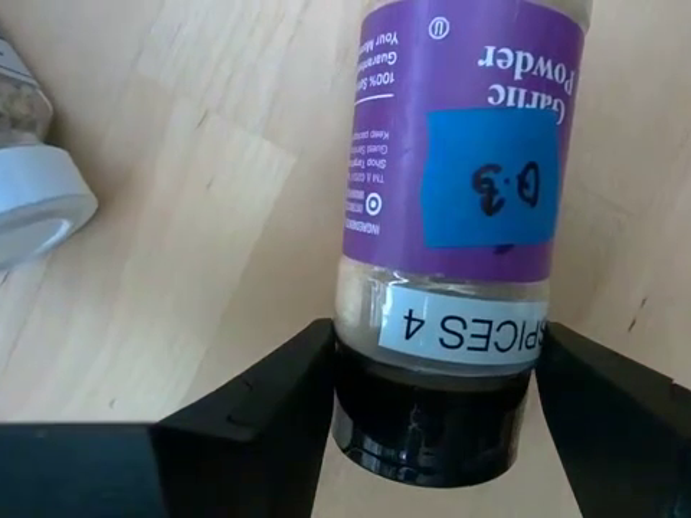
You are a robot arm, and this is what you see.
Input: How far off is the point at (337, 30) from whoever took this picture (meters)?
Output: Along the camera's viewing axis, the point at (337, 30) is 0.120m out.
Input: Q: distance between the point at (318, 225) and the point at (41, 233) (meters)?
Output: In the real scene, the point at (318, 225) and the point at (41, 233) are separated by 0.065m, point to point.
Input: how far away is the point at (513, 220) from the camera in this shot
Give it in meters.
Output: The distance from the camera to the point at (513, 220) is 0.080m.
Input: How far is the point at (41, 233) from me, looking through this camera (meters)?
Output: The camera is separated from the point at (41, 233) by 0.112m.
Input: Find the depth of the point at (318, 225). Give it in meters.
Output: Along the camera's viewing axis, the point at (318, 225) is 0.127m out.
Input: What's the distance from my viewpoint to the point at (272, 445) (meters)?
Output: From the lens, the point at (272, 445) is about 0.064m away.
